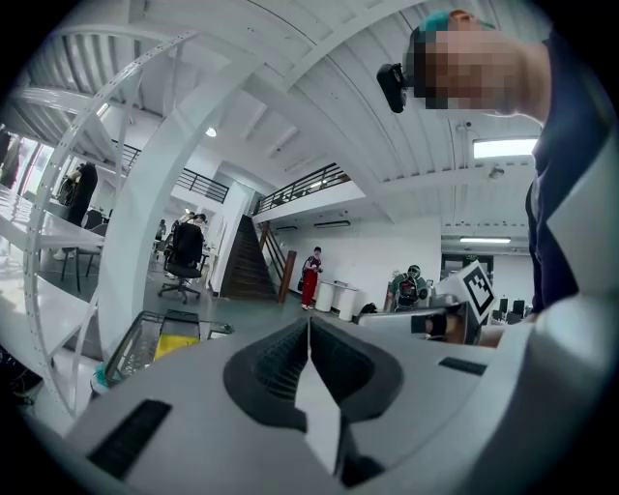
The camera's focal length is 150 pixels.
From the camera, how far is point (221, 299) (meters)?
2.369
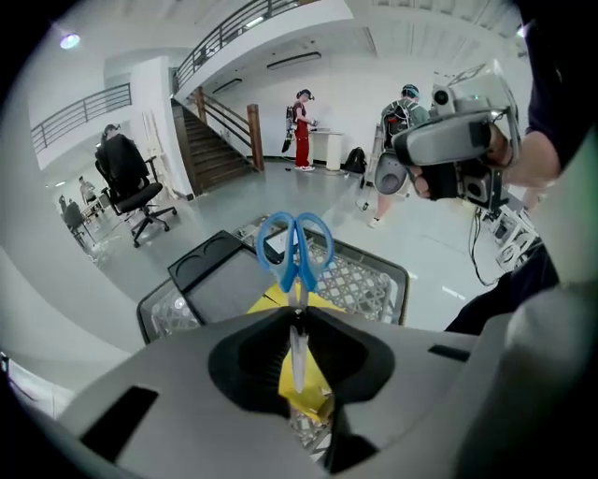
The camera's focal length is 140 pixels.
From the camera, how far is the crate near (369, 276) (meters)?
0.389
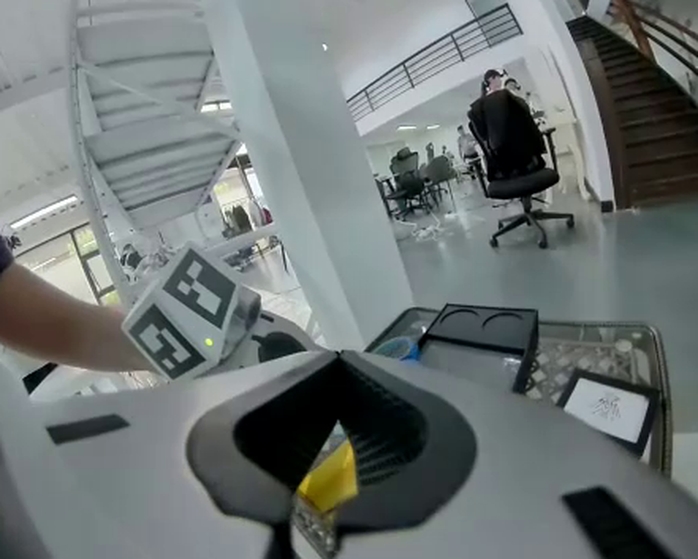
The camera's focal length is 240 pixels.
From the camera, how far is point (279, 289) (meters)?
2.824
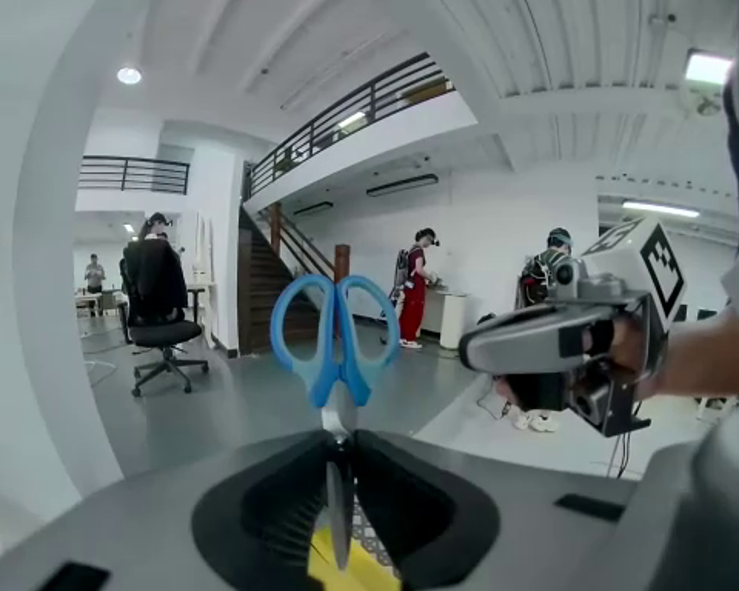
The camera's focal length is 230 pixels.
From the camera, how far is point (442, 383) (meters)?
2.036
